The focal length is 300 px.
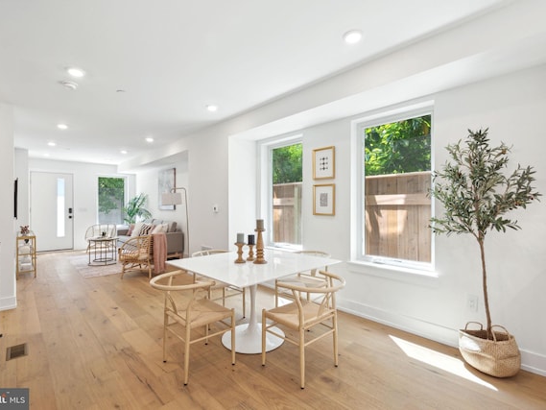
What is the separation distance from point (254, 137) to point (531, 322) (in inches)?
146

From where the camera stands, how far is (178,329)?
2.97m

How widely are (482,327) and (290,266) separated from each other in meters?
1.64

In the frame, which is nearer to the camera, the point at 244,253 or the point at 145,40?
the point at 145,40

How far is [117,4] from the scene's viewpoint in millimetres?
1912

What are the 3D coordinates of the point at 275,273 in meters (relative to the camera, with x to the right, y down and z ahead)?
(0.02, 0.54, 2.38)

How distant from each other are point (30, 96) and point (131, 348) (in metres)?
3.01

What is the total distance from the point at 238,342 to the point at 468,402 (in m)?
1.72

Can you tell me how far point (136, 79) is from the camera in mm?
3012

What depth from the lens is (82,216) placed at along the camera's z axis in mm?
8189

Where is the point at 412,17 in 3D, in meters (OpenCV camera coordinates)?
(0.95, -1.28, 2.08)

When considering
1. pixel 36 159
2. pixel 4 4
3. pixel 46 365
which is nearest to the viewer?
pixel 4 4

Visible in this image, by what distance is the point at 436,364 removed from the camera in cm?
240

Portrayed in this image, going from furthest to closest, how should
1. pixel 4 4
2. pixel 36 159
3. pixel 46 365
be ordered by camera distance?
pixel 36 159 > pixel 46 365 > pixel 4 4

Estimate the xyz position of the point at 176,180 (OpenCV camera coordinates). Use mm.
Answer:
(-2321, -572, 7192)

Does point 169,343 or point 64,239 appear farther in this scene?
point 64,239

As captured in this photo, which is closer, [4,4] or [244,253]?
[4,4]

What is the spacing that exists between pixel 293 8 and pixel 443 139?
5.76 feet

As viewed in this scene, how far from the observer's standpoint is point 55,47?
2382 mm

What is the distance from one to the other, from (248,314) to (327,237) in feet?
4.31

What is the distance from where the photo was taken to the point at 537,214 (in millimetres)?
2285

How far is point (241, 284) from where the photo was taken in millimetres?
2029

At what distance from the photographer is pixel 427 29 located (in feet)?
7.26
